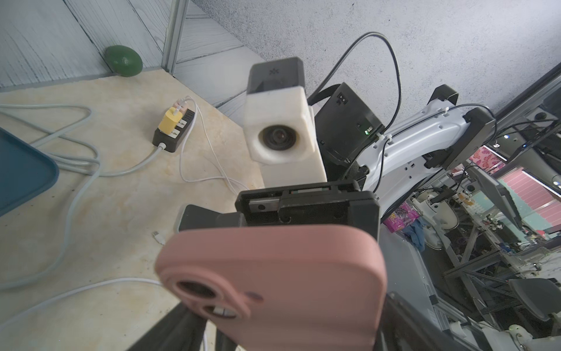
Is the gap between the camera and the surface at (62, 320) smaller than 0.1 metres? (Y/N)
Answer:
N
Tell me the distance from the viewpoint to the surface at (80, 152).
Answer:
Roughly 340 millimetres
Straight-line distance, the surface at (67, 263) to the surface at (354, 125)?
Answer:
Roughly 380 millimetres
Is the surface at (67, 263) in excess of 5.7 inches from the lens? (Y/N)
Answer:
Y
